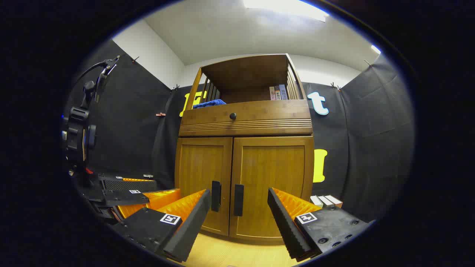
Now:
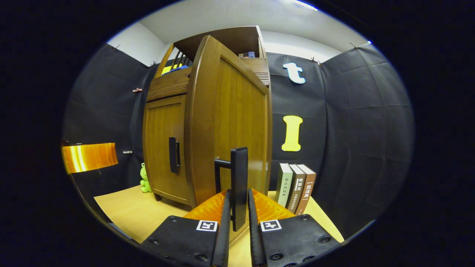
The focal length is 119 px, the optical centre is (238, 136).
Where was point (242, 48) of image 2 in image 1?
[270, 77]
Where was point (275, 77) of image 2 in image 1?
hidden
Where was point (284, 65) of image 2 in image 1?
[308, 95]
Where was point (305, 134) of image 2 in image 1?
[329, 165]
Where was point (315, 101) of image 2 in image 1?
[338, 131]
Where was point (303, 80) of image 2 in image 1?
[327, 110]
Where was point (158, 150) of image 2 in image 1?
[194, 188]
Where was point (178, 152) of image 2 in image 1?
[220, 193]
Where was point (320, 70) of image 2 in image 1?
[340, 96]
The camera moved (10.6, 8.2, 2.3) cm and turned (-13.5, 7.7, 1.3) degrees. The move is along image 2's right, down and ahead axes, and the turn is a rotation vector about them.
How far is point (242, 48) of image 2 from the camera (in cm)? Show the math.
Match in image 1: (270, 77)
Lens distortion: too large to triangulate
Depth ~ 65.4 cm
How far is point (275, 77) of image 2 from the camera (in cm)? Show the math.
Match in image 1: hidden, so can't triangulate
Depth ~ 86.9 cm
